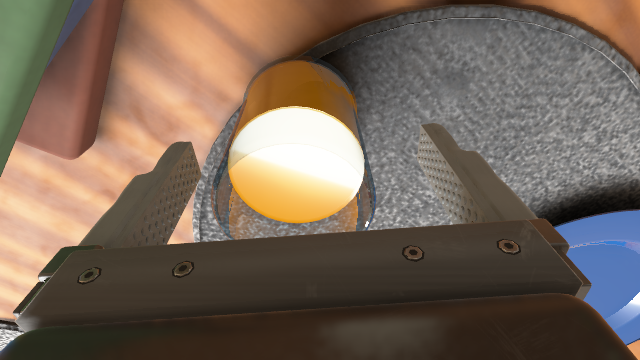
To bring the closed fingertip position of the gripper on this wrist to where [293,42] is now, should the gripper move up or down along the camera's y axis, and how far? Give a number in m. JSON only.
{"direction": "up", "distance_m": 0.087}

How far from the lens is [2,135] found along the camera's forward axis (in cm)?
15.6

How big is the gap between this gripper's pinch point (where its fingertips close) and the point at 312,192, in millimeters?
44

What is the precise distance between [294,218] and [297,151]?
1.95 inches

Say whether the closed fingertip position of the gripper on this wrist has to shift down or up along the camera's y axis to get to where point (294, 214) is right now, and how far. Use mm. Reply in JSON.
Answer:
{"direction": "down", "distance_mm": 37}

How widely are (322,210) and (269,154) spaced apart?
51 mm

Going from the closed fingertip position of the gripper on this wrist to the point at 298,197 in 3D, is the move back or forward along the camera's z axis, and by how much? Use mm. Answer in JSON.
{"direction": "forward", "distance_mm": 40}

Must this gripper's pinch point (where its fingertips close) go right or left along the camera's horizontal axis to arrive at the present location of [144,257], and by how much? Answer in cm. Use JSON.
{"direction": "left", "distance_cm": 3.4}

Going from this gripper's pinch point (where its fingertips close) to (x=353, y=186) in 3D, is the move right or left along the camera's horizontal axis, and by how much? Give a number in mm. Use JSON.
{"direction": "right", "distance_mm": 27}

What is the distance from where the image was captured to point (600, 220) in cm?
30.9

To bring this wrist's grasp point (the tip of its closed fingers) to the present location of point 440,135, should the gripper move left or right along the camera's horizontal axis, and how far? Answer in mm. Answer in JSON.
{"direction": "right", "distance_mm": 59}

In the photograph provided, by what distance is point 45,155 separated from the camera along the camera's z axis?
28.7 cm

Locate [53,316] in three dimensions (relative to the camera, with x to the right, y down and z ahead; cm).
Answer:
(-5.2, 2.7, 6.4)

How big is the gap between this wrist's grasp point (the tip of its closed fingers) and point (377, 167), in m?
0.148

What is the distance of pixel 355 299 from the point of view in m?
0.063

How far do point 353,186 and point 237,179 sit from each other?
7.0 cm

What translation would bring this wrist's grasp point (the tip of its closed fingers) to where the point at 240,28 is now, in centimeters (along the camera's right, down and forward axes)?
(-5.1, -9.4, 7.2)

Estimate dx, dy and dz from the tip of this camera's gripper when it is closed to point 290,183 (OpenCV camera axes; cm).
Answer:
(-1.2, 1.7, 3.4)

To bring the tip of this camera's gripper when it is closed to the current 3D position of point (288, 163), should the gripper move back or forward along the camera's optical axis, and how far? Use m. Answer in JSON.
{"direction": "forward", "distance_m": 0.026}

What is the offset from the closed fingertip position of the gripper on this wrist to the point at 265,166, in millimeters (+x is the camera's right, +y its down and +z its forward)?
(-25, 7, 27)
